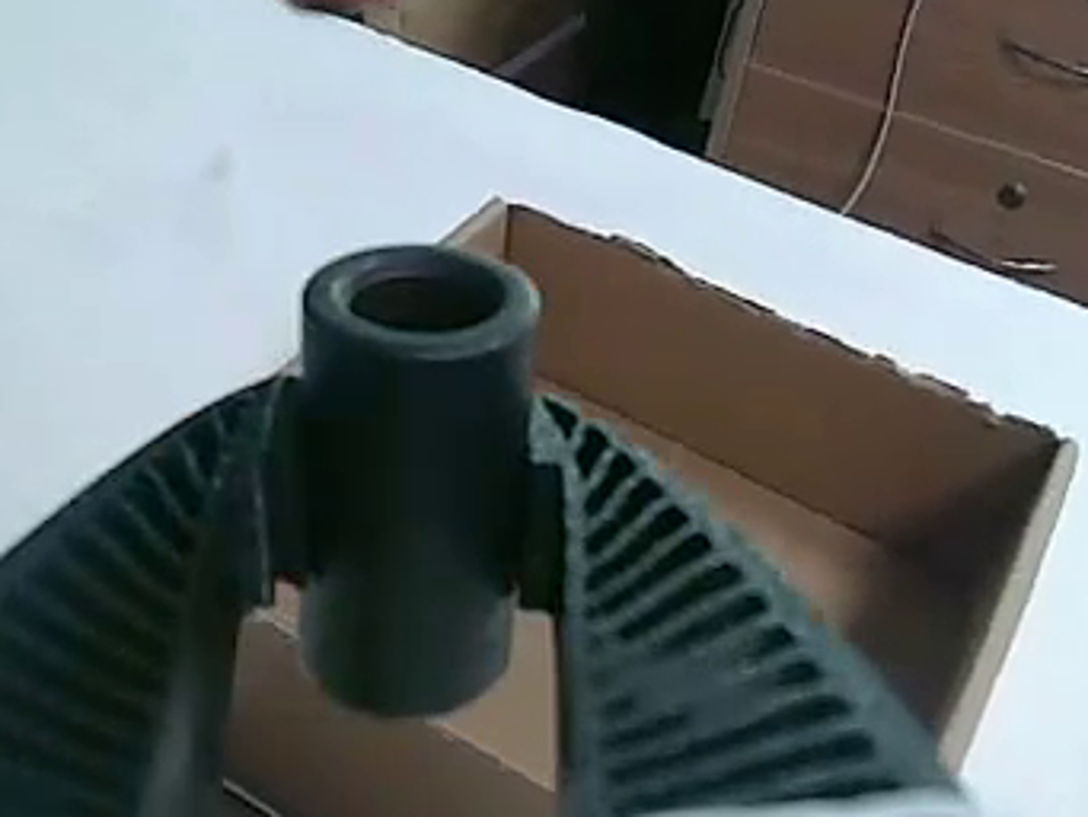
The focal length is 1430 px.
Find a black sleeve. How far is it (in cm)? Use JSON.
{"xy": [419, 518], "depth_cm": 13.0}
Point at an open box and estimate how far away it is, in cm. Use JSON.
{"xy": [910, 467], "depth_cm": 35.3}
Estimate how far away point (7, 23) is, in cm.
54.3
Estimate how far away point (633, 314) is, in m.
0.381
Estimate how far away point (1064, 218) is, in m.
1.166
